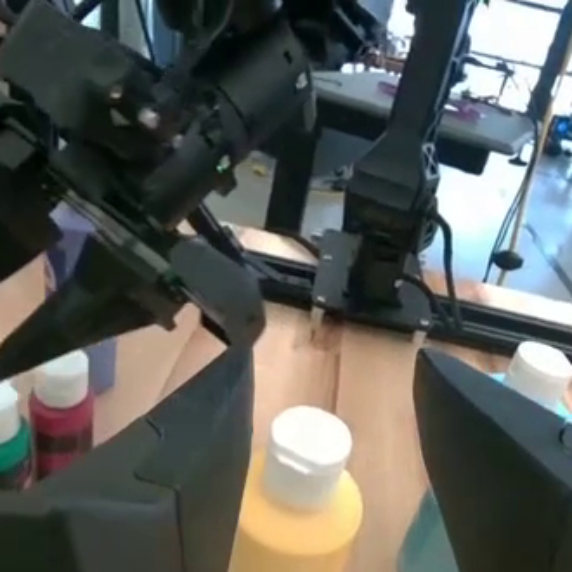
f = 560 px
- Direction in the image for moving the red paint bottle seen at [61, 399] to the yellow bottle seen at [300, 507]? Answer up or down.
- down
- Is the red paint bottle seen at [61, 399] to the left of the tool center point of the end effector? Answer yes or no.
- yes
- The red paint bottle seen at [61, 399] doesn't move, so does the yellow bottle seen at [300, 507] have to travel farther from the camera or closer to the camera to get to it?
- farther
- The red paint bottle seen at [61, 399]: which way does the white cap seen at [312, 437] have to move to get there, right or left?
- left
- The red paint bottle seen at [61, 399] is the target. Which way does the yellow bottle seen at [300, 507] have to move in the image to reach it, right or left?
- left
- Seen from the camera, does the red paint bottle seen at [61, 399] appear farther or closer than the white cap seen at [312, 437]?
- farther
